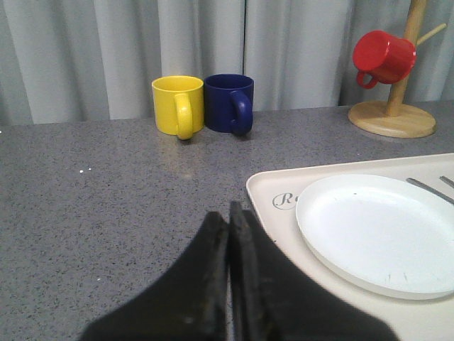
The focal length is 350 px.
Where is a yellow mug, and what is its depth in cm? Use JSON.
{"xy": [177, 94], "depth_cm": 56.2}
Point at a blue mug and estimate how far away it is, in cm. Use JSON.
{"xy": [228, 92], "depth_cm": 57.1}
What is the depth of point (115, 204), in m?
0.430
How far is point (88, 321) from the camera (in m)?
0.293
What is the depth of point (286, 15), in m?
0.625
